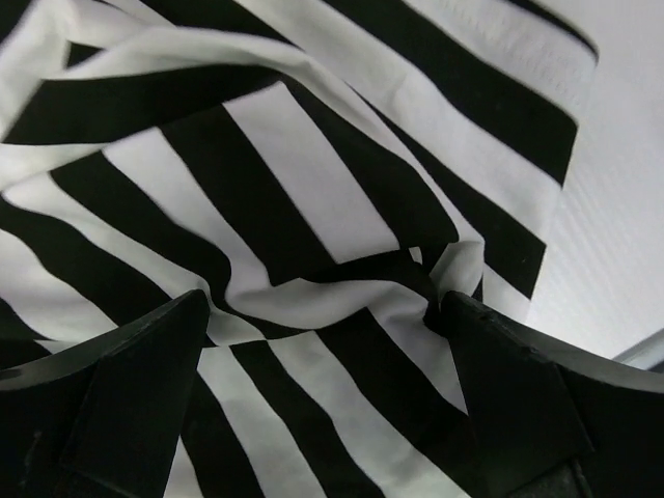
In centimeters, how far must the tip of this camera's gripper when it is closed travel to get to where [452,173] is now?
6.7

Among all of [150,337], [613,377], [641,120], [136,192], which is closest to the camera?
[613,377]

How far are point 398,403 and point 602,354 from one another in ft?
0.31

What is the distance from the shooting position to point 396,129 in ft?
0.49

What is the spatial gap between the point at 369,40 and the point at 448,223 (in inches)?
2.84

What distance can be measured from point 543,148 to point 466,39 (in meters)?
0.05

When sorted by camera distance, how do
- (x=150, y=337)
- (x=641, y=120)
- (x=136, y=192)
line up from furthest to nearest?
(x=641, y=120) → (x=136, y=192) → (x=150, y=337)

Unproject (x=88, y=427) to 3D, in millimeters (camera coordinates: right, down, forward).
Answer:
(-48, 35, 79)

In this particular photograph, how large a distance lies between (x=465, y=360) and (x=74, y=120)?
0.495 ft

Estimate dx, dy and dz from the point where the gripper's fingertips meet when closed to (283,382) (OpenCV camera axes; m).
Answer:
(-0.017, 0.029, 0.001)

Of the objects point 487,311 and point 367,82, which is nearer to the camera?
point 487,311

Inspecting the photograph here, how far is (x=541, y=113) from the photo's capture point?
5.64 inches

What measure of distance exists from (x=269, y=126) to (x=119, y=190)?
2.06 inches

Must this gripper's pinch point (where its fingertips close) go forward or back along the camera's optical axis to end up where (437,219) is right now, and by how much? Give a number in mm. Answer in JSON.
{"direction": "back", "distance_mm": 19}

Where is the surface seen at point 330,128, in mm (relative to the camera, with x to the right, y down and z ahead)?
(-1, -39, 126)

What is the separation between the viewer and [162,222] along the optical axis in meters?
0.13

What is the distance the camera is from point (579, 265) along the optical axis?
0.535 feet

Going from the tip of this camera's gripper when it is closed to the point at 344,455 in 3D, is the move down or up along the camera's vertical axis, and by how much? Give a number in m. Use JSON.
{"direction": "down", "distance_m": 0.056}

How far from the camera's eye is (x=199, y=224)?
0.13 metres

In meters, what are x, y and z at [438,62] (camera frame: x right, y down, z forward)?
(0.038, -0.069, 0.146)

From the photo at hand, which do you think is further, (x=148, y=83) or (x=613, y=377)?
(x=148, y=83)

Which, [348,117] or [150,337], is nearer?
[150,337]

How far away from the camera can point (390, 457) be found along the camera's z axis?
5.78 inches

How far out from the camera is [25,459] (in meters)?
0.06

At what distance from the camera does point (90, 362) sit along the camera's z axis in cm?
8.3

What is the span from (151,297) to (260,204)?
0.05m

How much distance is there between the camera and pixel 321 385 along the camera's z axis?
0.15 meters
